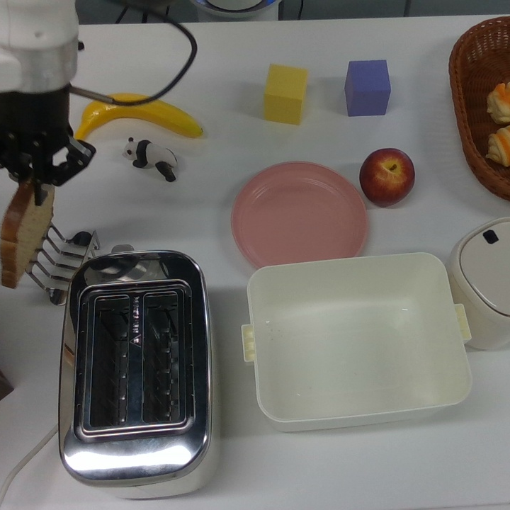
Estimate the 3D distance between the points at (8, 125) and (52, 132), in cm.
4.6
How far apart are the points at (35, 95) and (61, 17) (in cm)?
8.5
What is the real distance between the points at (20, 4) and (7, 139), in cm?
17.6
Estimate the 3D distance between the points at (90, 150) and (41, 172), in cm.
6.2
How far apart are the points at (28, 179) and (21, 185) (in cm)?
1.3
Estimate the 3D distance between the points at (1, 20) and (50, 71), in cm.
5.8
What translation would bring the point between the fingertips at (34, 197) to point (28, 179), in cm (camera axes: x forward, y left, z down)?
-1.6, 0.0, -1.9
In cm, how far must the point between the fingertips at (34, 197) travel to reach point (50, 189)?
2.7
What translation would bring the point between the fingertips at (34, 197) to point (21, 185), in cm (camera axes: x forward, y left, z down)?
-2.6, 0.4, -1.0
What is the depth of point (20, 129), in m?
0.609
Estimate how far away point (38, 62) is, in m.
0.551
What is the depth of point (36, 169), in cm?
67.4
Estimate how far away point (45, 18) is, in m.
0.526
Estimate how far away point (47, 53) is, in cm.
54.8
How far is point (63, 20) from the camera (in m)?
0.542
